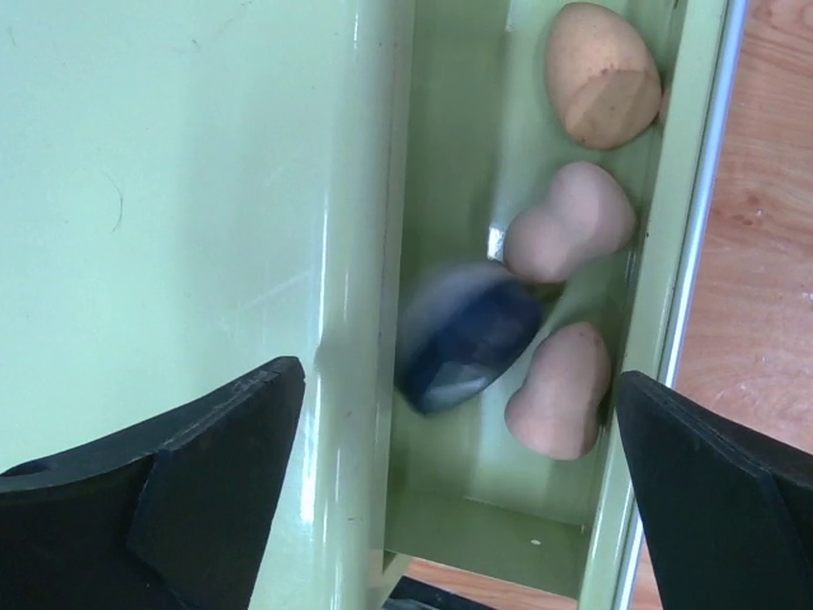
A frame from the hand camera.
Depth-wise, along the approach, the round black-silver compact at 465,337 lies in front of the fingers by 4 centimeters.
